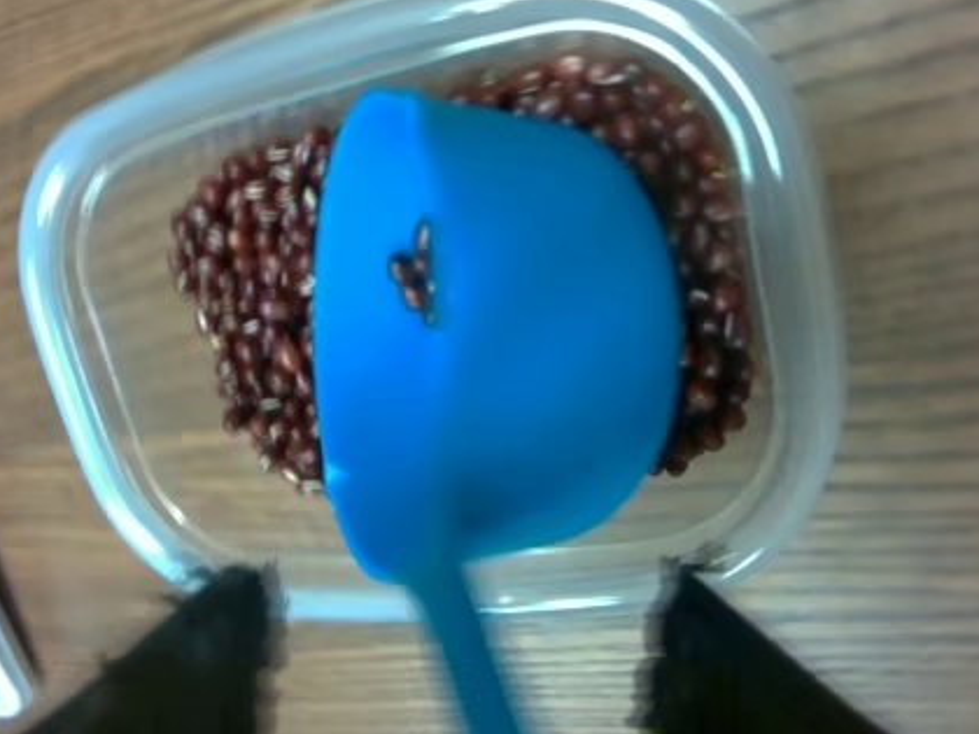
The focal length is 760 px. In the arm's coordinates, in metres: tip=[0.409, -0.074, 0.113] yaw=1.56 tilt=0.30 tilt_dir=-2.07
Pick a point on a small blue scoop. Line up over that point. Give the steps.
Small blue scoop: at (497, 390)
Where the gripper would land: (512, 517)
Error right in the picture ≈ -0.002 m
Error up in the picture ≈ 0.021 m
Picture right, in the arm's axes = (cos(yaw), sin(yaw)) = (cos(1.56), sin(1.56)) = (0.011, 1.000)
Picture up, in the arm's axes = (-sin(yaw), cos(yaw)) = (-1.000, 0.011)
Move = error right · picture right + error up · picture up = -0.002 · (0.011, 1.000) + 0.021 · (-1.000, 0.011) = (-0.021, -0.002) m
Goal = tip + move = (0.409, -0.074) + (-0.021, -0.002) = (0.388, -0.076) m
Distance to move = √((-0.021)² + (-0.002)²) = 0.021 m
Lined up before moving (within 0.02 m)? 0.021 ≥ 0.02, so no
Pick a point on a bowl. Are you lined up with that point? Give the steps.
Bowl: at (85, 252)
Where the gripper would land: (512, 517)
Error right in the picture ≈ -0.104 m
Error up in the picture ≈ 0.030 m
Picture right, in the arm's axes = (cos(yaw), sin(yaw)) = (cos(1.56), sin(1.56)) = (0.011, 1.000)
Picture up, in the arm's axes = (-sin(yaw), cos(yaw)) = (-1.000, 0.011)
Move = error right · picture right + error up · picture up = -0.104 · (0.011, 1.000) + 0.030 · (-1.000, 0.011) = (-0.031, -0.104) m
Goal = tip + move = (0.409, -0.074) + (-0.031, -0.104) = (0.378, -0.178) m
Distance to move = √((-0.031)² + (-0.104)²) = 0.109 m
Lined up (within 0.02 m)? 0.109 ≥ 0.02, so no
